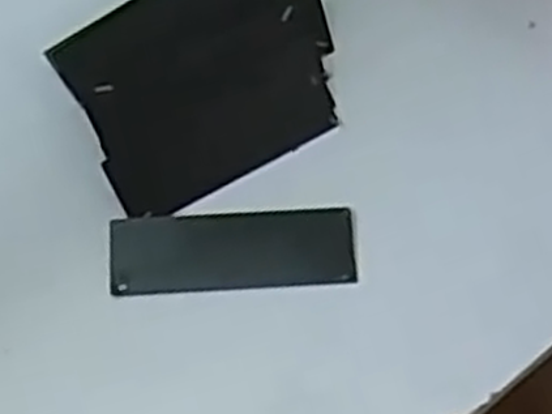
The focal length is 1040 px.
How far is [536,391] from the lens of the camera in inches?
25.95

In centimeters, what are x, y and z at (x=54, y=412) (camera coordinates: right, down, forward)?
(-8.0, 7.4, 37.3)

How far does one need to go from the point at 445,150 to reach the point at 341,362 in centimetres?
9.8

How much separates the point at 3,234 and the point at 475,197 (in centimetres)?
18.5

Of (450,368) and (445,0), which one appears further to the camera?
(445,0)

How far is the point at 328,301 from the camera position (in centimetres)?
39.0

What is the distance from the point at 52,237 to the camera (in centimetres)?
40.1

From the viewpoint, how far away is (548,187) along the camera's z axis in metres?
0.411

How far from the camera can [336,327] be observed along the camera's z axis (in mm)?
385

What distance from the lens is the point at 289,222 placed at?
404mm

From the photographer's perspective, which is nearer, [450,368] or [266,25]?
[450,368]

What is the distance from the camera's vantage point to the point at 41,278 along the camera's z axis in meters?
0.394

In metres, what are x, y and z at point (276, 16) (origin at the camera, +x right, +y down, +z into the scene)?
(0.000, -0.077, 0.423)

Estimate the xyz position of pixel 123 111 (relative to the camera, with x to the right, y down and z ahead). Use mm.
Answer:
(-60, -37, 406)

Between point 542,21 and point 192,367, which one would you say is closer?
point 192,367

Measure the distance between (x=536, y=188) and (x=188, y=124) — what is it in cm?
13.8

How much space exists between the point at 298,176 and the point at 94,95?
0.086 m

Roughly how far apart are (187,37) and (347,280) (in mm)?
116

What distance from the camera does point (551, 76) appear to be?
43.4cm

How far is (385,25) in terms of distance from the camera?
0.442 m

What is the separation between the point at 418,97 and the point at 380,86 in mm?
16
